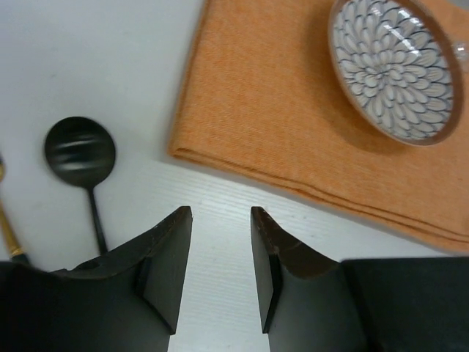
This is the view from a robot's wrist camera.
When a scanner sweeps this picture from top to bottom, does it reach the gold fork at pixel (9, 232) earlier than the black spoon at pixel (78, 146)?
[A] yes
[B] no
B

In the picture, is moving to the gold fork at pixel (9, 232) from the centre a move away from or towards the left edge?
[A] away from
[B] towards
B

